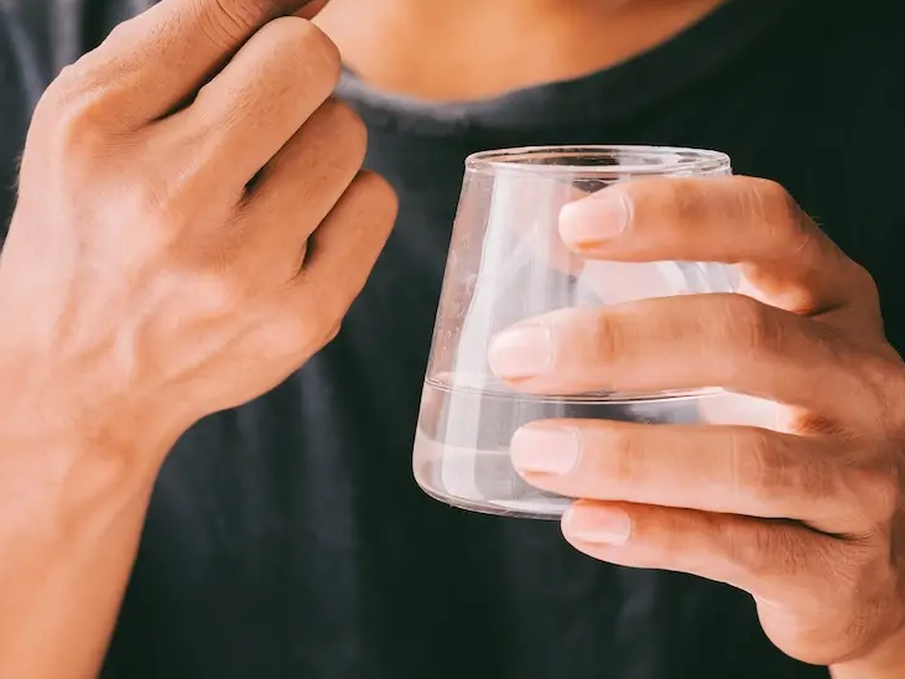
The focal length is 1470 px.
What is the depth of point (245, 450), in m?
0.541
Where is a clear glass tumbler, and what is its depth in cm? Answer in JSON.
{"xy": [529, 286], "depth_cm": 37.2}
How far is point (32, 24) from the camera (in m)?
0.542
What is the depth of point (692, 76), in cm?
52.5
